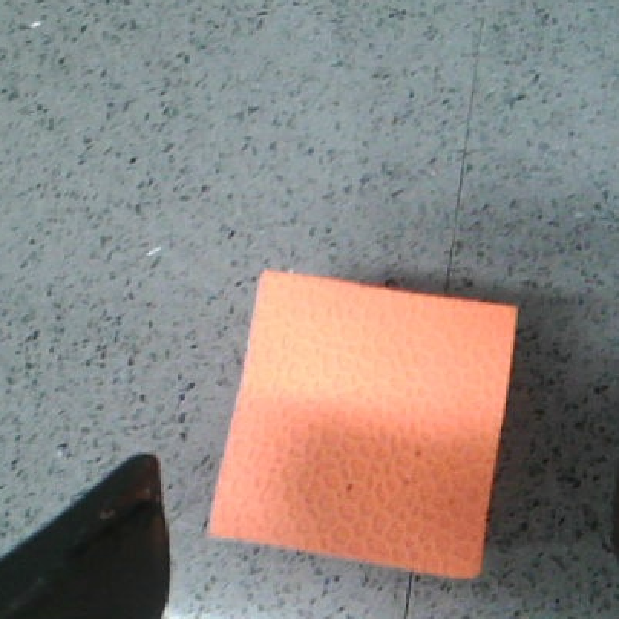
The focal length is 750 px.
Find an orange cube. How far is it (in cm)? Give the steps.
Pixel: (366, 434)
Edge pixels: (343, 557), (384, 289)
Size in the image = sqrt((384 - 343)^2 + (557 - 289)^2) = 271 px
Actual size: about 6.0 cm
Depth = focal length * actual size / size in the image = 750 * 6.0 / 271 = 16.6 cm
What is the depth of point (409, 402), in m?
0.170
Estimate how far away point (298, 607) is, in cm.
21.8
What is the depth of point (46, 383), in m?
0.236
